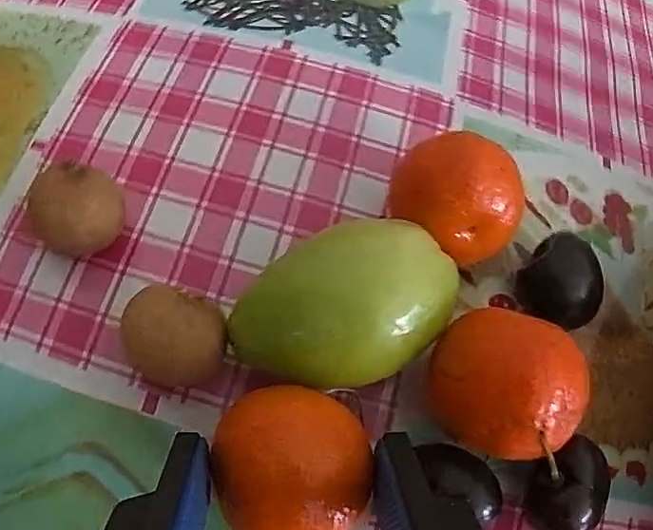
- Can you tell me which is farther away, the spot at pixel (x=41, y=494) or the spot at pixel (x=34, y=35)?
- the spot at pixel (x=34, y=35)
- Can you tell me which is farther away, the spot at pixel (x=299, y=388) or the spot at pixel (x=263, y=102)?
- the spot at pixel (x=263, y=102)
- Can you tell me which is farther away, the spot at pixel (x=601, y=386) or the spot at pixel (x=503, y=446)?
- the spot at pixel (x=601, y=386)
- Depth to the spot at pixel (x=21, y=204), please.
- 159 millimetres.
- Measure how far the spot at pixel (x=34, y=35) and the spot at pixel (x=299, y=388) are from each other.
- Close to 164 millimetres.
